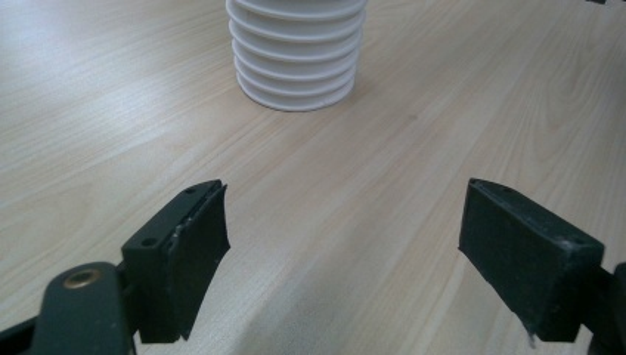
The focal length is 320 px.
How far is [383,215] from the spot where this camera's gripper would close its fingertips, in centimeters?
6.0

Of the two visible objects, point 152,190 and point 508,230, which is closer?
point 508,230

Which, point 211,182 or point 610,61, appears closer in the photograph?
point 211,182

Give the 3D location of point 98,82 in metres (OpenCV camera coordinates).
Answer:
(-0.150, -0.067, 0.222)

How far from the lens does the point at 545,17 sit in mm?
353

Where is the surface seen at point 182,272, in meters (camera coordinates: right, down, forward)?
(-0.029, 0.021, 0.070)

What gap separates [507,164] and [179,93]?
0.219 meters

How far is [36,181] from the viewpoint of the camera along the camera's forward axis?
16.6cm

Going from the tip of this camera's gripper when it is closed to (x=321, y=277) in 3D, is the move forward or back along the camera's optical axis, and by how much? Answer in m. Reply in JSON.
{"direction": "forward", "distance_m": 0.029}

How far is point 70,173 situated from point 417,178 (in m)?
0.191

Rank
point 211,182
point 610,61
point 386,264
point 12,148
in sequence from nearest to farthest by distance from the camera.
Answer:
point 211,182, point 386,264, point 12,148, point 610,61

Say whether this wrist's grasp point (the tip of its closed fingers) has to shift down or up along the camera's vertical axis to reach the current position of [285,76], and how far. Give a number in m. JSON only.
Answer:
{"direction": "up", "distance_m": 0.069}

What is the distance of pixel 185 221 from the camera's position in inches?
2.91

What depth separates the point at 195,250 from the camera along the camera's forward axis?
0.077 meters

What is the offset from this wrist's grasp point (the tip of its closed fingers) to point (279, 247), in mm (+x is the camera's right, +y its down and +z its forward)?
(-25, 25, 37)

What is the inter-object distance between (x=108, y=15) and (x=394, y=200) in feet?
0.985

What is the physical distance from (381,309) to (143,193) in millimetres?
130

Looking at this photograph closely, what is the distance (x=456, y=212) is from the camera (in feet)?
0.560

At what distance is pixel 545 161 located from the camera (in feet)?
0.660

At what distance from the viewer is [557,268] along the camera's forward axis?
62mm

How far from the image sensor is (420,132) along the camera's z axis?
21.0 cm

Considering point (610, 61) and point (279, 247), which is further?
point (610, 61)

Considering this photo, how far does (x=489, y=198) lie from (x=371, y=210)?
0.088 m

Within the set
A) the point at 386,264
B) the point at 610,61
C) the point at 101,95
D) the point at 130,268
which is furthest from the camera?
the point at 610,61

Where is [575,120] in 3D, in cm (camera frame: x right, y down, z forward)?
(19.1, -4.2, 23.2)

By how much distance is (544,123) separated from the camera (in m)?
0.226

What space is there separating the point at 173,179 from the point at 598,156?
26.5cm
